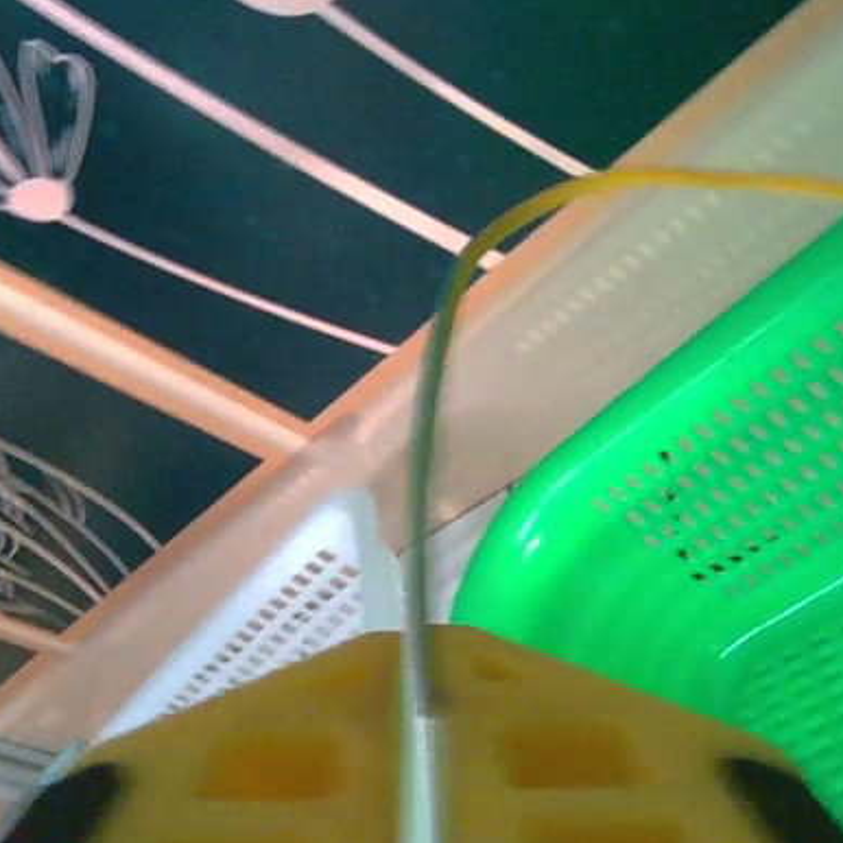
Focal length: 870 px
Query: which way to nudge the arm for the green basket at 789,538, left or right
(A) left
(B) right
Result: (B) right
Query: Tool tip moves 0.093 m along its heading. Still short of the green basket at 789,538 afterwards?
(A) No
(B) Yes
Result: (B) Yes
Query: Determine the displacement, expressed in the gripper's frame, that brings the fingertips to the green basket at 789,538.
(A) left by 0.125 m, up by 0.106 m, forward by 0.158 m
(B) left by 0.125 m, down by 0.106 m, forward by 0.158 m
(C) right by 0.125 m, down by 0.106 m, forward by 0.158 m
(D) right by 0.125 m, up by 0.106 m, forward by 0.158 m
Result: (C) right by 0.125 m, down by 0.106 m, forward by 0.158 m
